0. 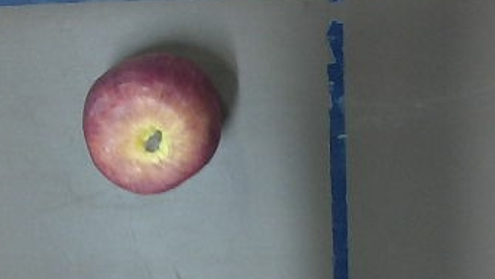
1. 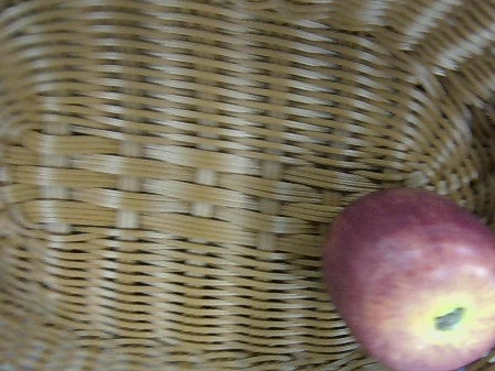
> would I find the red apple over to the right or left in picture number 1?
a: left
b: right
b
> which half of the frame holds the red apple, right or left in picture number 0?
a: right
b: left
b
